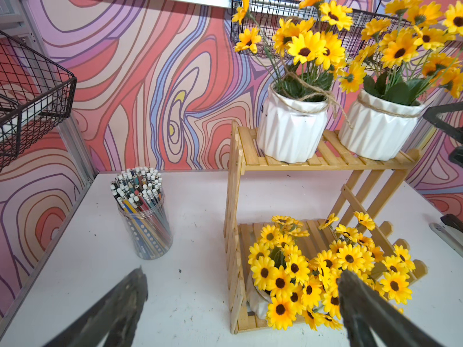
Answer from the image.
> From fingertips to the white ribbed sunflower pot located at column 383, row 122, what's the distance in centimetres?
28.9
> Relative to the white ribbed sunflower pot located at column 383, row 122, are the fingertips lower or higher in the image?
lower
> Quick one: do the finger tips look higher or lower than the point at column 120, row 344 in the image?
higher
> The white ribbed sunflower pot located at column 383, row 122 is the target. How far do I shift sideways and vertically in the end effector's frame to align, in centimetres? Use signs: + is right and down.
[20.1, -2.3]
